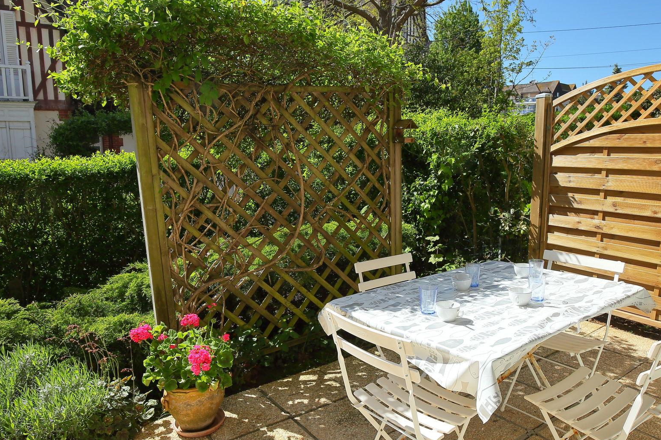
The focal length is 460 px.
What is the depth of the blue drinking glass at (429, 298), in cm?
207.8
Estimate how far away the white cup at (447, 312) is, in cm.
197.0
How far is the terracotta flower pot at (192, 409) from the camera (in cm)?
234.7
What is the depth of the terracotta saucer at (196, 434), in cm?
237.1
